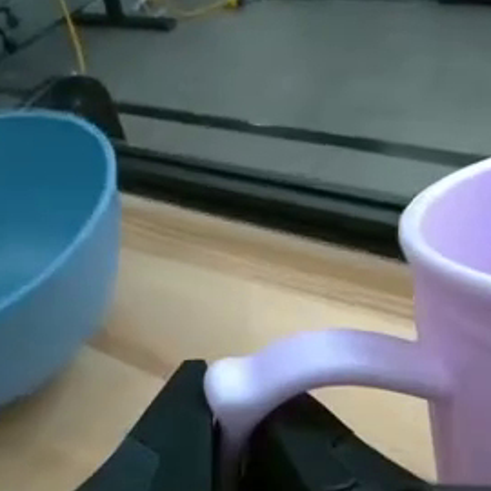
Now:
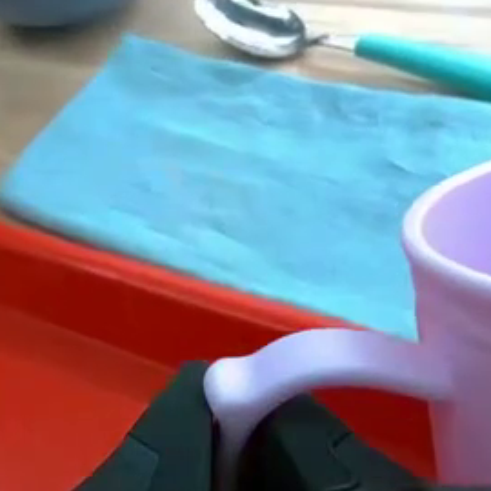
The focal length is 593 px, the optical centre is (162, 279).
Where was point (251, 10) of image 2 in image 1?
hidden
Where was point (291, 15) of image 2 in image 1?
hidden
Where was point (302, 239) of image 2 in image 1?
out of view
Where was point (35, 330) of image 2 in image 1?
out of view
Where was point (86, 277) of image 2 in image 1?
out of view
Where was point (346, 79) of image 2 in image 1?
out of view
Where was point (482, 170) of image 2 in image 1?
moved
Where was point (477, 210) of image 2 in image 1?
moved
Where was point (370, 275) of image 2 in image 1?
out of view
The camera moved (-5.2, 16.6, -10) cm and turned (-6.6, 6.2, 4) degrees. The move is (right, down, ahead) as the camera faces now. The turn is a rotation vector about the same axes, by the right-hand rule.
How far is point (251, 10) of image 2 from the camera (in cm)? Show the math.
In image 1: hidden, so can't triangulate
Depth: about 29.6 cm
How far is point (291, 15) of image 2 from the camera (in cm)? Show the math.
In image 1: hidden, so can't triangulate
Depth: about 29.2 cm
